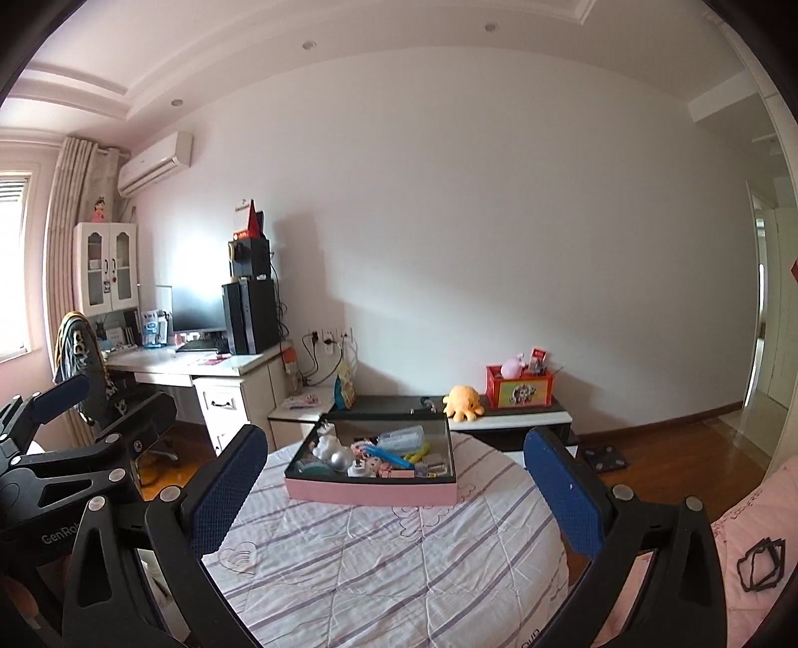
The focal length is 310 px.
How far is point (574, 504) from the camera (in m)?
0.07
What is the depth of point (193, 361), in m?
1.35
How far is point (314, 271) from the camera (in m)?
1.62
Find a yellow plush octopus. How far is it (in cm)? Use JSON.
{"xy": [461, 401], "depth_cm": 136.4}
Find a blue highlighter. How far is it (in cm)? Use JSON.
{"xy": [372, 451], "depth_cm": 54.5}
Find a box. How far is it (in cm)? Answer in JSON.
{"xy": [333, 489], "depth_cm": 44.1}
